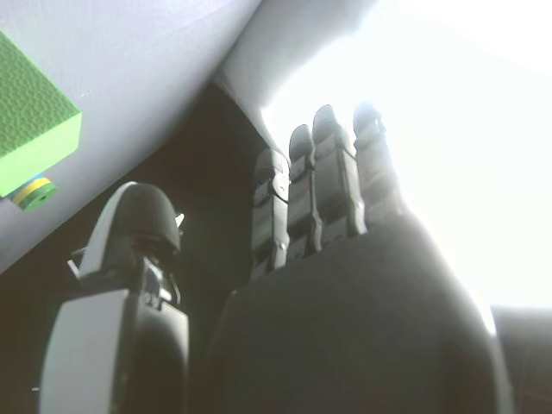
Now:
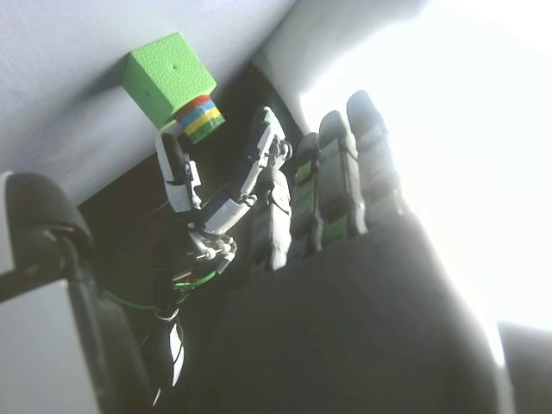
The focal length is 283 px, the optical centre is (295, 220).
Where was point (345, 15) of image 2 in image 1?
[294, 33]
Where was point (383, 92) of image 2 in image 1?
[338, 102]
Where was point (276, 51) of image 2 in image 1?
[234, 70]
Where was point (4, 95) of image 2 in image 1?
out of view
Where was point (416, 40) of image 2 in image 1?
[360, 52]
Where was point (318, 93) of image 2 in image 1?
[278, 107]
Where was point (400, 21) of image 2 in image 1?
[344, 35]
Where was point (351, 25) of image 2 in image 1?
[300, 42]
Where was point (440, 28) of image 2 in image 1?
[380, 40]
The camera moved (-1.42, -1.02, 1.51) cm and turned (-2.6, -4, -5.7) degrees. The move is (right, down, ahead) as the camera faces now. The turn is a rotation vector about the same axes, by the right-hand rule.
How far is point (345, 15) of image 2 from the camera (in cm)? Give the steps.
Match in image 1: (294, 33)
Lens distortion: small
Without the rotation = (294, 33) rotated by (2.6, 4, 5.7) degrees = (334, 15)
Disparity in x = 334 − 345 = -11 px
Pixels from centre = 334 − 295 = 39 px
Depth = (focal length × move right − pixels from centre × move ahead) ÷ disparity = (283 × (-1.42) − 39 × 1.51) ÷ (-11) = (-401.86 − 58.89) ÷ (-11) = -460.75 ÷ (-11) = 41.9 cm
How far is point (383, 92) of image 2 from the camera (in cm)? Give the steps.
Match in image 1: (338, 102)
Lens distortion: small
Without the rotation = (338, 102) rotated by (2.6, 4, 5.7) degrees = (372, 91)
Disparity in x = 372 − 383 = -11 px
Pixels from centre = 372 − 295 = 77 px
Depth = (focal length × move right − pixels from centre × move ahead) ÷ disparity = (283 × (-1.42) − 77 × 1.51) ÷ (-11) = (-401.86 − 116.27) ÷ (-11) = -518.13 ÷ (-11) = 47.1 cm
